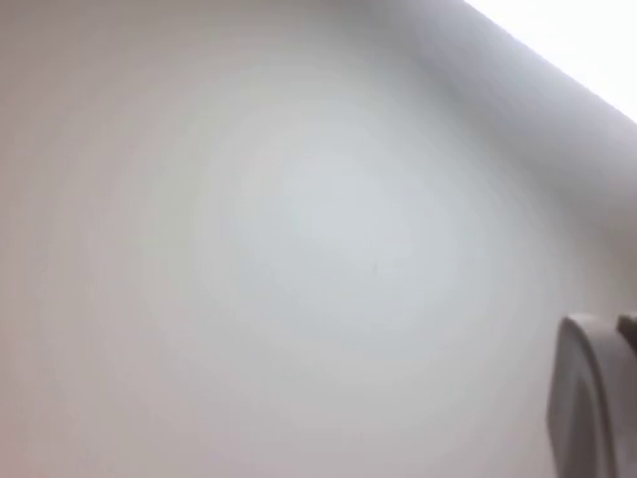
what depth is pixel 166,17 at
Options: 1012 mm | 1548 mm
1012 mm
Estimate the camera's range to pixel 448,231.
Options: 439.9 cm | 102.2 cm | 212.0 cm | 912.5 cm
102.2 cm
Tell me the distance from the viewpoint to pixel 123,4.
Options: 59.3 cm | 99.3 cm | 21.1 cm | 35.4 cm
99.3 cm
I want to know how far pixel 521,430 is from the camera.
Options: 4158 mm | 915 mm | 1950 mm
915 mm
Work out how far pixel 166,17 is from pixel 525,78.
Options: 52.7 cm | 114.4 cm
52.7 cm
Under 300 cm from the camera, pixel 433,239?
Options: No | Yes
Yes
